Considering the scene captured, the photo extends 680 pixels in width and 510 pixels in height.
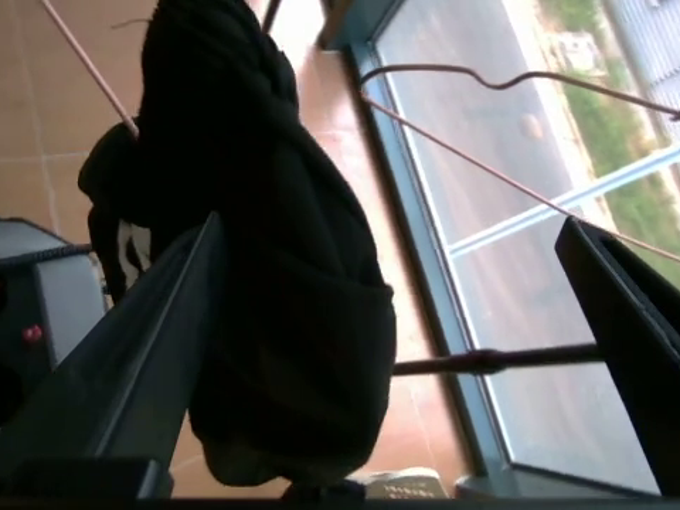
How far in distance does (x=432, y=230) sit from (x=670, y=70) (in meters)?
0.74

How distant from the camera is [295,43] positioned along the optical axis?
55.86 inches

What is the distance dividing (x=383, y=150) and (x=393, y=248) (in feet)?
1.02

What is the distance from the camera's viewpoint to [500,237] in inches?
51.01

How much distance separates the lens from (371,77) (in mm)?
1469

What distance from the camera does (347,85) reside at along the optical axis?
1.43 metres

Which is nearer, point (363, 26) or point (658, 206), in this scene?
point (658, 206)

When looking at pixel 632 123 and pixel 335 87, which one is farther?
pixel 335 87

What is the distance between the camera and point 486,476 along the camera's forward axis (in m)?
1.33

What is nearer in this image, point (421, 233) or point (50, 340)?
point (50, 340)

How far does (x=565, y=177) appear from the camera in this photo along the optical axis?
1061 millimetres

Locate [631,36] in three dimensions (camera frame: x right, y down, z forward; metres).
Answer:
(0.571, -0.429, 0.859)

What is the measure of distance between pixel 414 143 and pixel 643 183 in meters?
0.73

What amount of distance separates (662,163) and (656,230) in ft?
0.44

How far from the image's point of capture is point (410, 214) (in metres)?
1.41

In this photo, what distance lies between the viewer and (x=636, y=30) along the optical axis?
846 millimetres

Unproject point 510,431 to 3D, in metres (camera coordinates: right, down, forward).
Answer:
(0.534, 0.548, 1.393)

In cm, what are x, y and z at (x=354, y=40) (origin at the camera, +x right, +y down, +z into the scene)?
(5.1, -70.0, 147.6)

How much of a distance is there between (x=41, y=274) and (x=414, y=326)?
93.6 centimetres

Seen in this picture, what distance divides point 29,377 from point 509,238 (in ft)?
3.87

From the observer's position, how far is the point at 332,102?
1.40 m
